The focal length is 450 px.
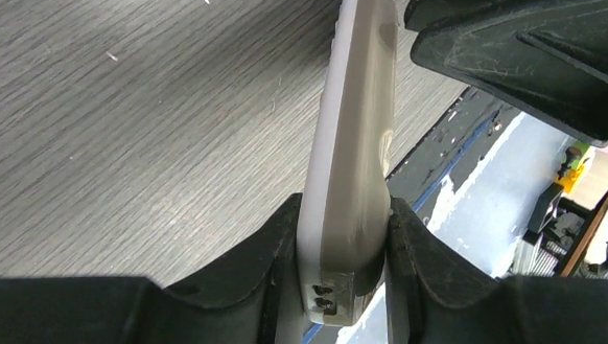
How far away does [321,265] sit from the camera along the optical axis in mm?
102

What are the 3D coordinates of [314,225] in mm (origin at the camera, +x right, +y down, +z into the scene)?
(3, 12, 104)

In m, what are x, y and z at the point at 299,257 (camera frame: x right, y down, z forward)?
(-0.001, 0.020, 0.106)

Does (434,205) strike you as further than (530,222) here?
No

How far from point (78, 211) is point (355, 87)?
0.097 meters

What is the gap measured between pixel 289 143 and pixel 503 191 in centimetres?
39.8

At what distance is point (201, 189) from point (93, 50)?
0.232ft

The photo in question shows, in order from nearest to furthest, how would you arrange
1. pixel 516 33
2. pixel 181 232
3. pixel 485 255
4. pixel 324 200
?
pixel 324 200, pixel 516 33, pixel 181 232, pixel 485 255

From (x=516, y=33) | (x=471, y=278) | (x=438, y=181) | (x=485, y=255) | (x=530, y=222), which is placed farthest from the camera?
(x=530, y=222)

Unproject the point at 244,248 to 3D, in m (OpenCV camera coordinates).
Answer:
(-0.012, 0.016, 0.096)

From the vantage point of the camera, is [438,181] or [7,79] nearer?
[7,79]

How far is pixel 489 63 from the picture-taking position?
149mm

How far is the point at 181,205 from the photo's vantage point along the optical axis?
18.2cm

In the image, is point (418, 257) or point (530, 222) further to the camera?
point (530, 222)

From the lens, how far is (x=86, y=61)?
0.131m

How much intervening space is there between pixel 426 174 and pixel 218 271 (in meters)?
0.281

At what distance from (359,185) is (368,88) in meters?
0.036

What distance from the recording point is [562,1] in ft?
0.418

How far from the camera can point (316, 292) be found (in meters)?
0.110

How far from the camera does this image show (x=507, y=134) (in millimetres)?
431

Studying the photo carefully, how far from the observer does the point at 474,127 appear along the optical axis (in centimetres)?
36.9

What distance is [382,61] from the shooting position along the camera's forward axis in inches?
5.77

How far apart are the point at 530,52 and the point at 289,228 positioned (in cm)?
10.3
